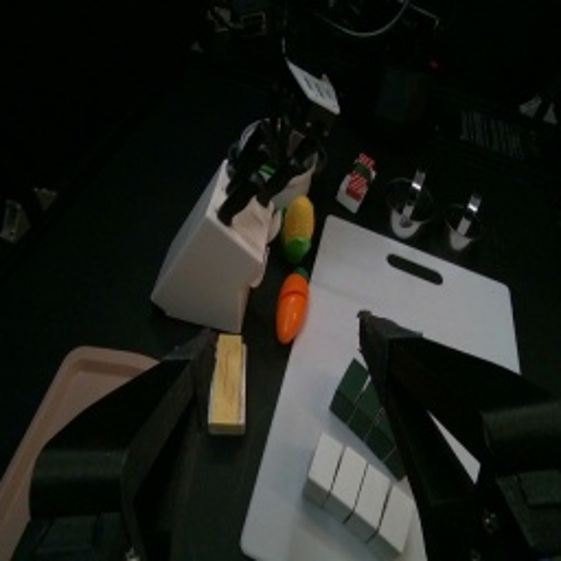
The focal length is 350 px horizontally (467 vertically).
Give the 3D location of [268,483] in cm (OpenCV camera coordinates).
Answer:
(-1.4, 15.8, 36.0)

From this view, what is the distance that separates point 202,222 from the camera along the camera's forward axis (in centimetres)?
33.5

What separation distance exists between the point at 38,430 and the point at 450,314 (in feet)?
1.710

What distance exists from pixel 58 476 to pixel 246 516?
0.310 m

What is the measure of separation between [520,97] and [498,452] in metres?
0.972

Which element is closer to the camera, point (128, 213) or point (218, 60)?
point (128, 213)

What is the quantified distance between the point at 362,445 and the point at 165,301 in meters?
0.265

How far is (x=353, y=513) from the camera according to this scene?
30.1 cm

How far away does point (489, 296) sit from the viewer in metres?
0.520

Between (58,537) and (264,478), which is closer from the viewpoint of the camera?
(58,537)

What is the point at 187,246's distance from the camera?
1.178ft

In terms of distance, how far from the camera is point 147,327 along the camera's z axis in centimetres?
43.4

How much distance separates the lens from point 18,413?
0.369m

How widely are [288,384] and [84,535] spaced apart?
35.3 centimetres

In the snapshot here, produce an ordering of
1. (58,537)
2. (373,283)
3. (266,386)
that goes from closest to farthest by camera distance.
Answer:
1. (58,537)
2. (266,386)
3. (373,283)

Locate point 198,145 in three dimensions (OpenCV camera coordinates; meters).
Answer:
(-0.151, -0.187, 0.622)

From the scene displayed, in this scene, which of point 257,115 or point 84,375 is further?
point 257,115

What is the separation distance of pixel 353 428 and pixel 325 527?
8.1cm

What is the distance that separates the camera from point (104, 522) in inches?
2.77

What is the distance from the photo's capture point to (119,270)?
1.550 feet

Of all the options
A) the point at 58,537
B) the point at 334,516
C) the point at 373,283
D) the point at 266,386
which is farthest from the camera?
the point at 373,283

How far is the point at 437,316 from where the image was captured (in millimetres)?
490

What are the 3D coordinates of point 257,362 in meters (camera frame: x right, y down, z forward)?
(-0.030, 0.074, 0.427)
